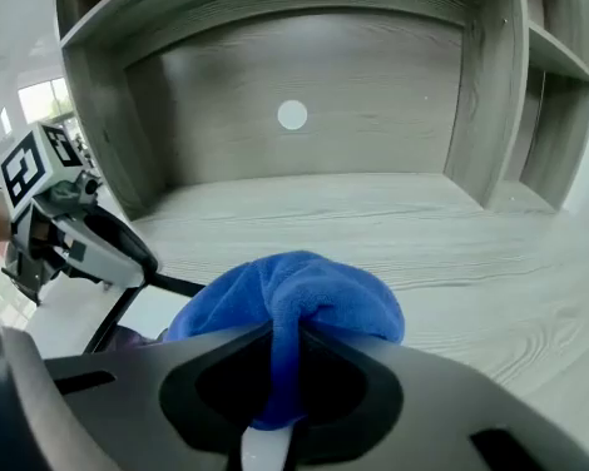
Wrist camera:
whats closer to the camera the point at (410, 186) or the point at (171, 311)
Answer: point at (171, 311)
Does this frame include the cloth? (Y/N)
Answer: Y.
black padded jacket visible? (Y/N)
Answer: N.
